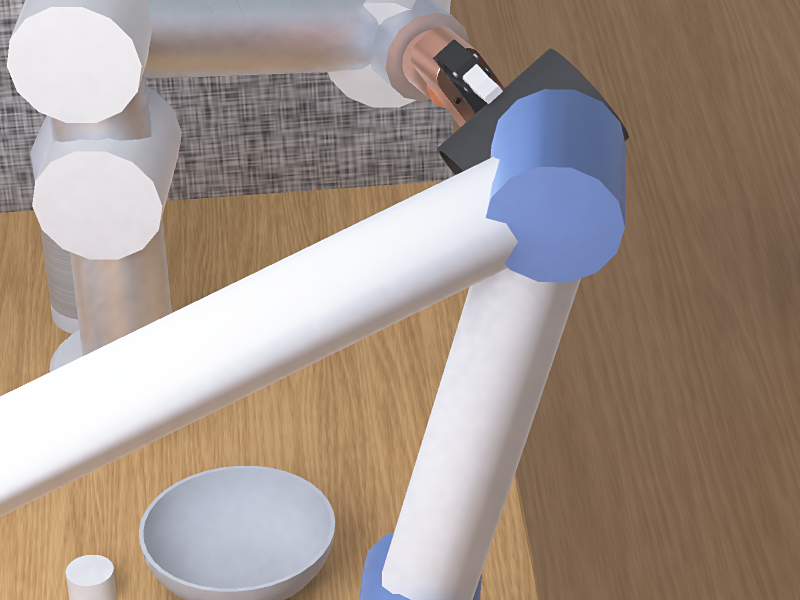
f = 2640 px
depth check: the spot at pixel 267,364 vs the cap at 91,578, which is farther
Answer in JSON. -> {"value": "cap at 91,578"}
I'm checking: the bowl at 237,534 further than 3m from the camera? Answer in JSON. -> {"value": false}
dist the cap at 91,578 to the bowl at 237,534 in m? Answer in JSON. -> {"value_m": 0.11}
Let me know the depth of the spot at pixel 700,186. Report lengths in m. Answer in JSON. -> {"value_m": 3.56}
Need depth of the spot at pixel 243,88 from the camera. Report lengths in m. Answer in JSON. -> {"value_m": 2.33}
